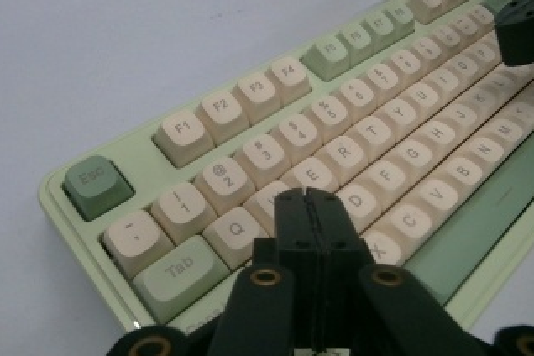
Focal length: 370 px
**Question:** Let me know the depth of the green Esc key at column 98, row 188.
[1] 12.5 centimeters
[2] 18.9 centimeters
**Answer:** [1]

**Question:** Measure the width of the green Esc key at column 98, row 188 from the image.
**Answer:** 1.9 centimeters

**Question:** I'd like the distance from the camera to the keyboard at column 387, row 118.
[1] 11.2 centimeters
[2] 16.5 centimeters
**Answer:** [2]

